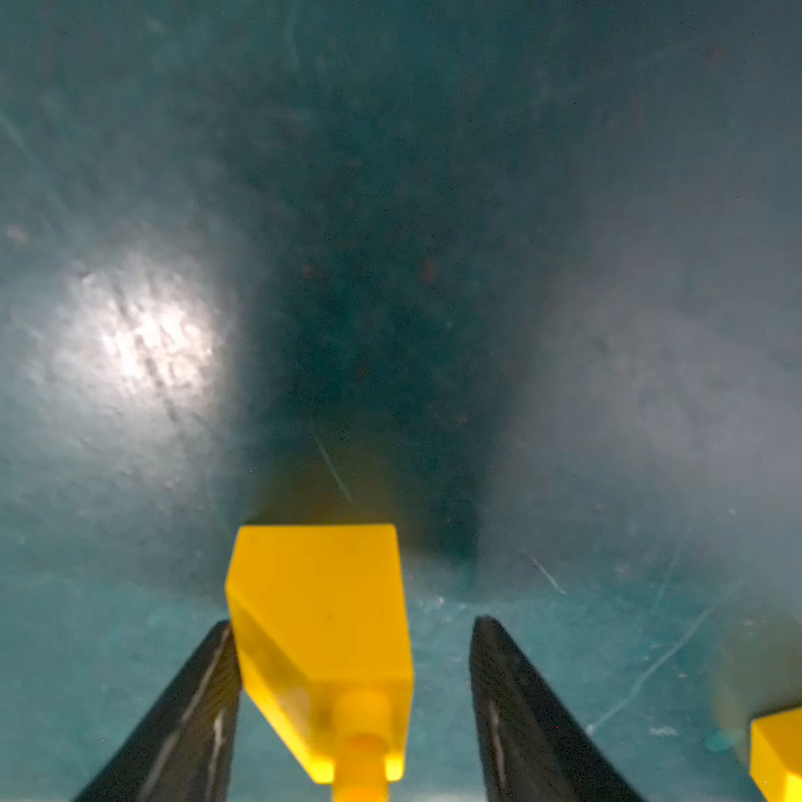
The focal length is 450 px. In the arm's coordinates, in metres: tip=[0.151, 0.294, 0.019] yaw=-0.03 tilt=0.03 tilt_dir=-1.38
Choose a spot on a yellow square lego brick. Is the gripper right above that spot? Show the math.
Yellow square lego brick: at (323, 626)
Going straight down, the gripper lands at: (347, 651)
Error right in the image ≈ -0.005 m
Error up in the image ≈ 0.022 m
Image right, in the arm's axes = (cos(yaw), sin(yaw)) = (cos(-0.03), sin(-0.03)) = (1.000, -0.030)
Image up, in the arm's axes = (-sin(yaw), cos(yaw)) = (0.030, 1.000)
Move = error right × image right + error up × image up = -0.005 × (1.000, -0.030) + 0.022 × (0.030, 1.000) = (-0.004, 0.022) m
Goal = tip + move = (0.151, 0.294) + (-0.004, 0.022) = (0.147, 0.316) m
Length of the move = √((-0.004)² + 0.022²) = 0.022 m
Lined up (within 0.02 m)? 0.022 ≥ 0.02, so no
